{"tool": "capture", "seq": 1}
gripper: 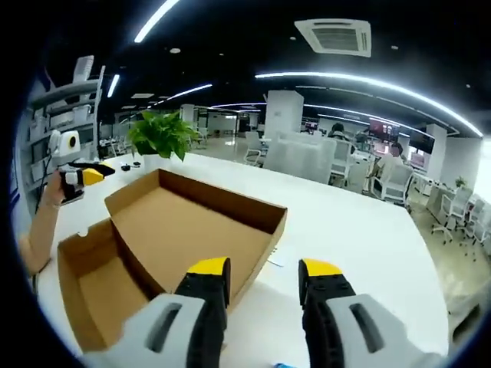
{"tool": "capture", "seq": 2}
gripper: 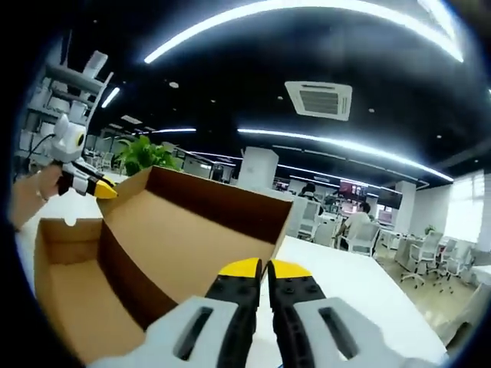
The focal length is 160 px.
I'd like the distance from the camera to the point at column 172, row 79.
Approx. 227.2 cm.
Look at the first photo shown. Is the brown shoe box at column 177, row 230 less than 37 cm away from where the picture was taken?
Yes.
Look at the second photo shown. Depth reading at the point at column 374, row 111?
Approx. 190.5 cm.
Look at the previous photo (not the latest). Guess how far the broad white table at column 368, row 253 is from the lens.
Approx. 30.9 cm.
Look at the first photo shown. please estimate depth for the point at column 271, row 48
Approx. 208.8 cm.
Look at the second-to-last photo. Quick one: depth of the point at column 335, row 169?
Approx. 213.4 cm.
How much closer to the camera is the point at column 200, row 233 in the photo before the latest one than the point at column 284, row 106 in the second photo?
253.0 cm.
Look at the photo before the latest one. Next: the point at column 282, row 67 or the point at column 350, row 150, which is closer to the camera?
The point at column 350, row 150.
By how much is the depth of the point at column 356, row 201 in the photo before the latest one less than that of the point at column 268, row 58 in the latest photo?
101.7 cm.
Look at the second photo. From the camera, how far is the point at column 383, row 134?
Approx. 233.1 cm.
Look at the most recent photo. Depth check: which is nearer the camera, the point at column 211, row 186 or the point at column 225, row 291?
The point at column 225, row 291.
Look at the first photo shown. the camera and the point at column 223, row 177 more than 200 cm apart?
No.
